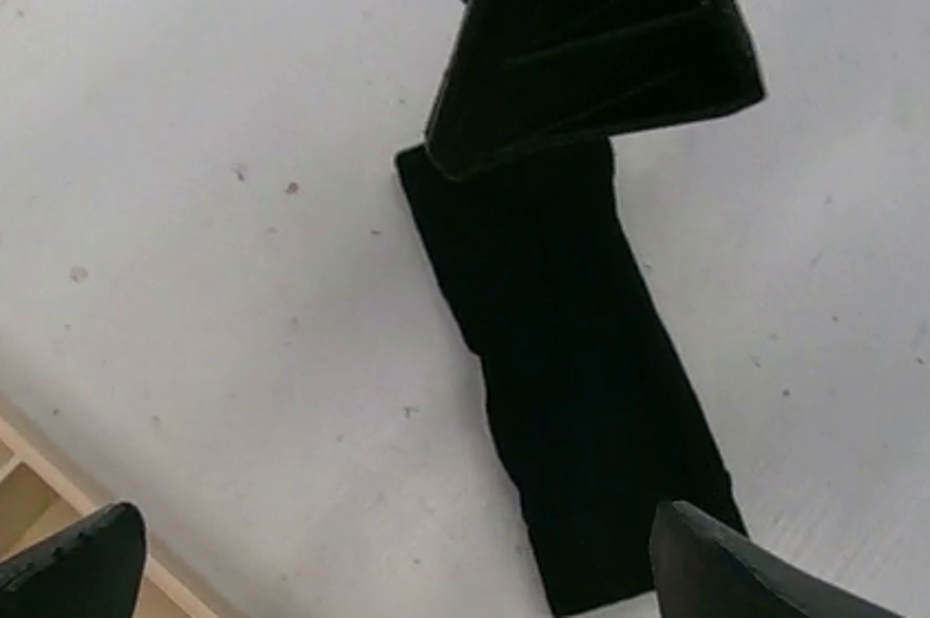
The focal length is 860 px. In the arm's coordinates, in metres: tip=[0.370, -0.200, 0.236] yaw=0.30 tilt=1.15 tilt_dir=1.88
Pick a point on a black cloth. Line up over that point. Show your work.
Black cloth: pixel (601, 435)
Where the gripper would land: (433, 596)
Gap right in the picture: about 0.073 m
Gap up in the picture: about 0.068 m
Picture right, in the arm's axes = (cos(yaw), sin(yaw)) = (cos(0.30), sin(0.30)) = (0.955, 0.296)
Picture up, in the arm's axes = (-sin(yaw), cos(yaw)) = (-0.296, 0.955)
Move = gap right * picture right + gap up * picture up = 0.073 * (0.955, 0.296) + 0.068 * (-0.296, 0.955) = (0.050, 0.087) m
Target = tip + move = (0.370, -0.200) + (0.050, 0.087) = (0.420, -0.113) m
Length of the move = sqrt(0.050^2 + 0.087^2) = 0.100 m
Lined up before the move (within 0.02 m)? 0.100 >= 0.02, so no
